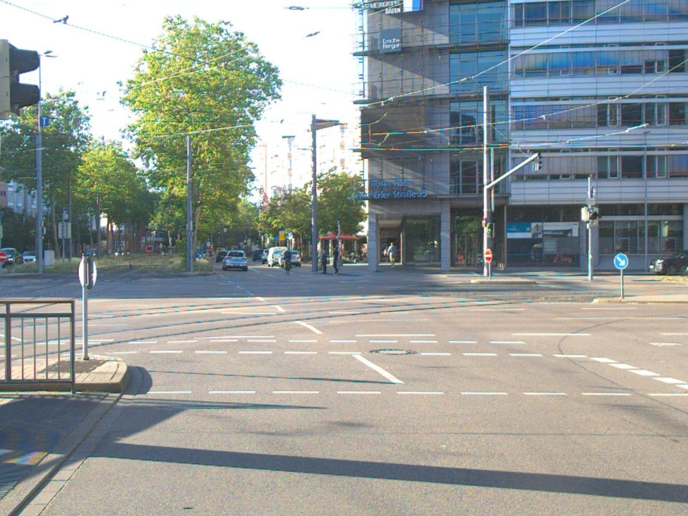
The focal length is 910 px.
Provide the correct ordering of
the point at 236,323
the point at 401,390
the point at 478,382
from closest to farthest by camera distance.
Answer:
the point at 401,390 < the point at 478,382 < the point at 236,323

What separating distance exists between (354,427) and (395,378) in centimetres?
324

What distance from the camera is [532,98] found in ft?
202

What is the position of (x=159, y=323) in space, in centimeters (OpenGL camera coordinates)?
(-406, -137, -1979)

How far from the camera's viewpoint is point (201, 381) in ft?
35.1

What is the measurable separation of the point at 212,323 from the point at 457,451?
13145 mm

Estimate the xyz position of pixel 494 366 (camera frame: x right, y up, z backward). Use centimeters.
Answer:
(205, -141, -1264)

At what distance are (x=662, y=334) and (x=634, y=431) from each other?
10037 millimetres

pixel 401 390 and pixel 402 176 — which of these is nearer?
pixel 401 390

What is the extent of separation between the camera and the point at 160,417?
333 inches

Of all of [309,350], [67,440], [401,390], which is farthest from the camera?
[309,350]

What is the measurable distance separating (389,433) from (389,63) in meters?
58.7

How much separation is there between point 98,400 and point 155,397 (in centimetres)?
60

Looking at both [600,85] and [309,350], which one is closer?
[309,350]

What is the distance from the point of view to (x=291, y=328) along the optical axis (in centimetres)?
1834

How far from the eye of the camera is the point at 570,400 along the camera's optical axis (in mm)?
9815

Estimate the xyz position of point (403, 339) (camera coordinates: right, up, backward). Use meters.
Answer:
(1.03, -1.37, -16.09)

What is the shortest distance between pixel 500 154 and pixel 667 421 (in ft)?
187

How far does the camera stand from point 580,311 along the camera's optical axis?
22696 millimetres

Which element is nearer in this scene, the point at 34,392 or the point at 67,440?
the point at 67,440

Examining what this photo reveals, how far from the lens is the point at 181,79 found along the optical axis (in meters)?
65.6

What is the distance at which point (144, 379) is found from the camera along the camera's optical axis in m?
10.9

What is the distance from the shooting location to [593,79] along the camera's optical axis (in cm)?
6086
